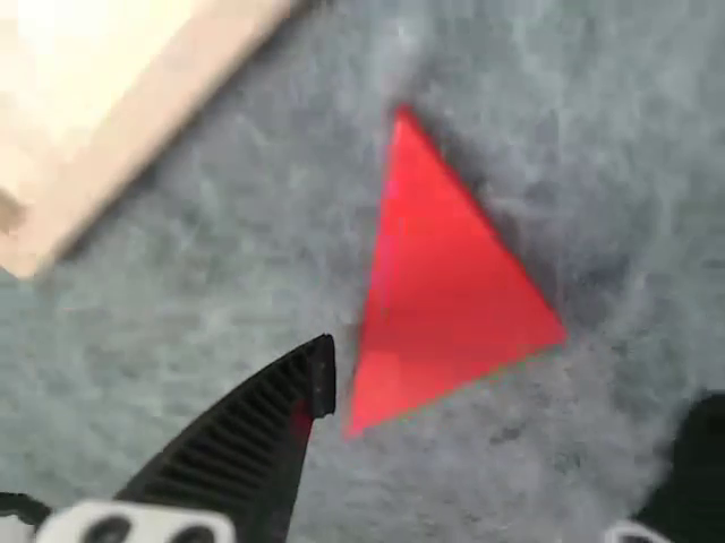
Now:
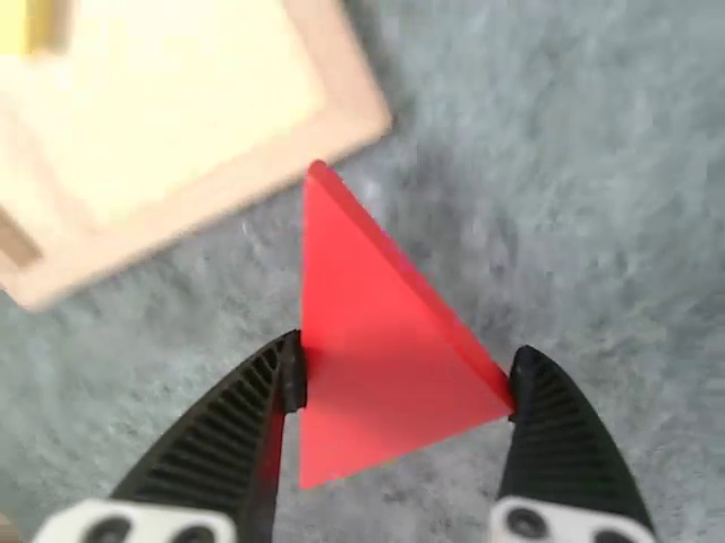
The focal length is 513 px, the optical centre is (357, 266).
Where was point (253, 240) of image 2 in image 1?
[254, 133]
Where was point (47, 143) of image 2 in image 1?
out of view
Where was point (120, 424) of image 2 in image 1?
[169, 405]
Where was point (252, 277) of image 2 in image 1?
[263, 186]
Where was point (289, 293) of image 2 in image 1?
[312, 197]
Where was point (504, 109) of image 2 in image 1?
out of view
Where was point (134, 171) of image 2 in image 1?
[91, 76]
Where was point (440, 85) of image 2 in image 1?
out of view
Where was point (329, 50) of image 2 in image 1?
out of view
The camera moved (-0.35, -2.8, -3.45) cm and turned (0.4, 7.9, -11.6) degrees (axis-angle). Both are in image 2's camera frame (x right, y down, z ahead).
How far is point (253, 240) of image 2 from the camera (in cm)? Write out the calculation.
Match in image 1: (254, 133)
Lens distortion: small
With the camera's turn undone = (254, 133) rotated by (-0.4, -7.9, 11.6) degrees = (209, 106)
Disparity in y = 106 - 240 = -134 px
Pixels from centre = 106 - 266 = -160 px
Depth = (focal length × move down - pixels from centre × move ahead) / disparity = (513 × (-2.8) - (-160) × (-3.45)) / (-134) = (-1436.4 - 552) / (-134) = -1988.4 / (-134) = 14.8 cm
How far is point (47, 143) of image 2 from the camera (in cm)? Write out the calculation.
Match in image 1: out of view, so can't triangulate
Depth ≈ 13.9 cm
